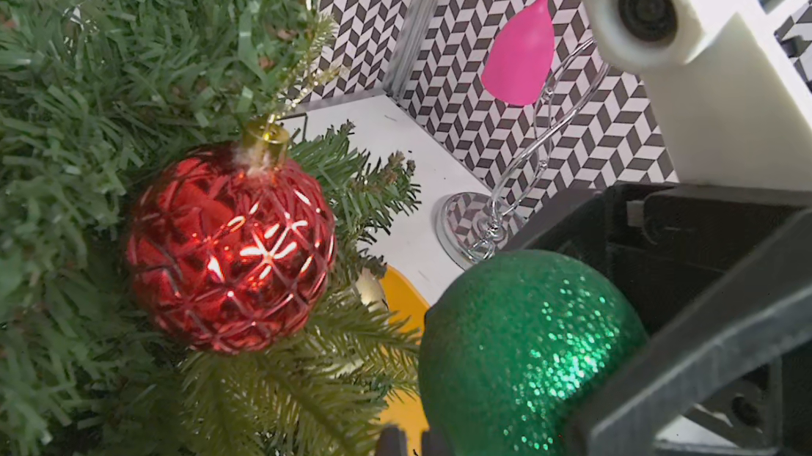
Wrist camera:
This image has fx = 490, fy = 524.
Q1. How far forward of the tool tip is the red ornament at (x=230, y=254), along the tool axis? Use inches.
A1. 1.2 inches more.

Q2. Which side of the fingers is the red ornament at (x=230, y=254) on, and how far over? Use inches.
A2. That's 1.3 inches left.

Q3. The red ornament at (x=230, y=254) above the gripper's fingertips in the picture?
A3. Yes.

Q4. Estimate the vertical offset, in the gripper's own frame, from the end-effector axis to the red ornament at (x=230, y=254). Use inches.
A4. 0.8 inches up in the wrist view.

